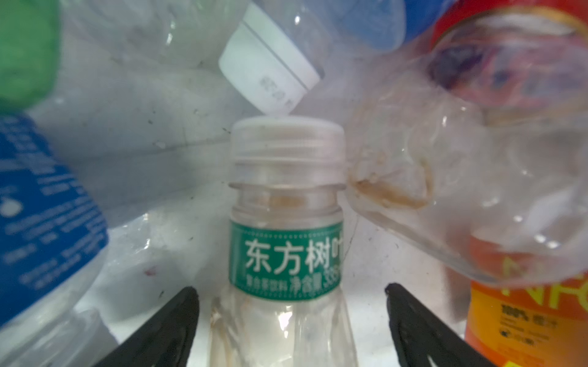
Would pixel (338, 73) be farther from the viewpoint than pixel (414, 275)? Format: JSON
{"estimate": false}
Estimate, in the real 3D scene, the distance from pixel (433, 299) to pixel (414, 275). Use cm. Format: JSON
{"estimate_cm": 2.5}
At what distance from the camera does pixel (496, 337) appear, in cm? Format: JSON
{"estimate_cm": 10.3}
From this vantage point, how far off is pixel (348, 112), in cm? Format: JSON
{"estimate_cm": 10.2}
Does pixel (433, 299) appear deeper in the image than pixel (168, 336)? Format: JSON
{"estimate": true}
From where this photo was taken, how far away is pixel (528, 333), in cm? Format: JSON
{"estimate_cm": 9.5}
